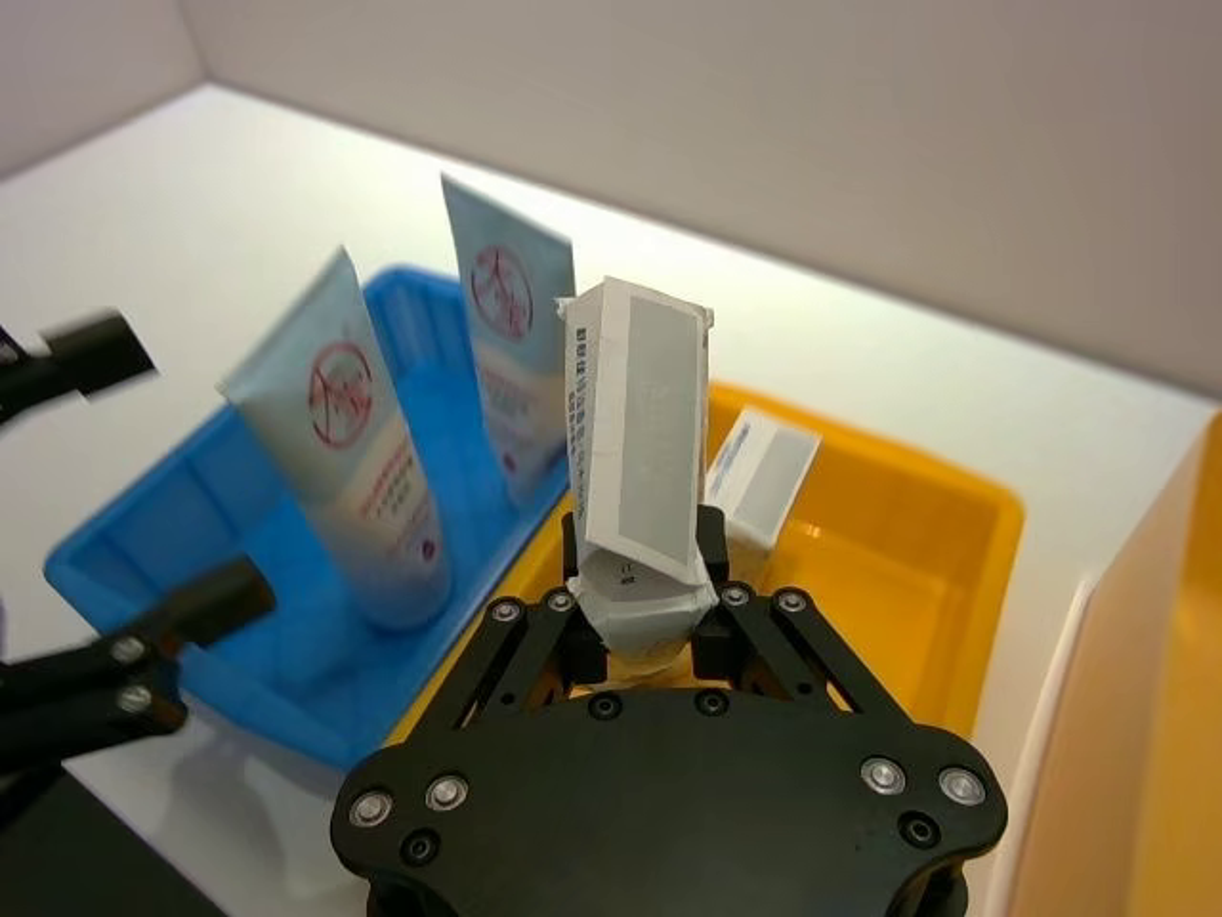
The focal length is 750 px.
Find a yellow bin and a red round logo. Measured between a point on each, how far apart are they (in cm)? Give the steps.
Yellow bin: pixel (902, 543), depth ≈ 36.1 cm
Red round logo: pixel (340, 381), depth ≈ 26.6 cm
Gap in the image plane ≈ 24.6 cm
Depth gap = 36.1 - 26.6 = 9.5 cm
Total distance = √(gap in the image plane² + depth gap²) = √(24.6² + 9.5²) = 26.4 cm
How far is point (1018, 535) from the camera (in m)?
0.308
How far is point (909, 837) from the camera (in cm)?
10.2
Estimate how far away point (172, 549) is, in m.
0.371
